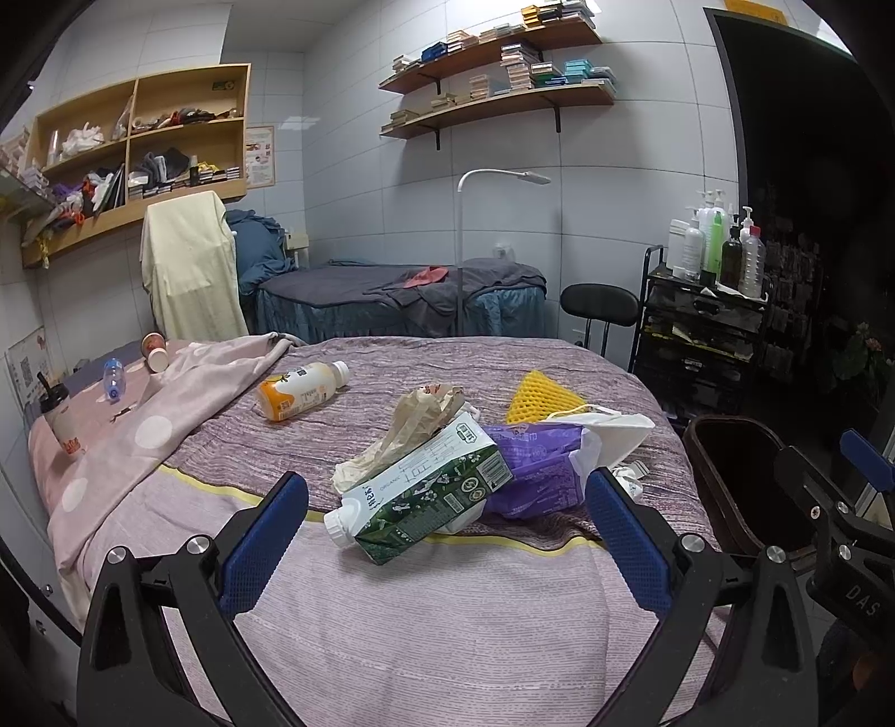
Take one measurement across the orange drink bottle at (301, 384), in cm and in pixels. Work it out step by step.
True span ≈ 6.2 cm
Opposite edges: (296, 368), (310, 410)
Span in pixels = √((310 − 296)² + (410 − 368)²) = 44 px
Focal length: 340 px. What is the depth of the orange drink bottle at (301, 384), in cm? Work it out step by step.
Depth = focal length × true span ÷ span in pixels = 340 × 6.2 ÷ 44 = 47.9 cm
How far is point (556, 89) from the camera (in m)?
0.883
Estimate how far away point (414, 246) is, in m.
1.897
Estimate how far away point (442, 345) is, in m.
0.606
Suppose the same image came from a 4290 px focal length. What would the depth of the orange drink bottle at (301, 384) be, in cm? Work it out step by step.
Depth = focal length × true span ÷ span in pixels = 4290 × 6.2 ÷ 44 = 604.5 cm
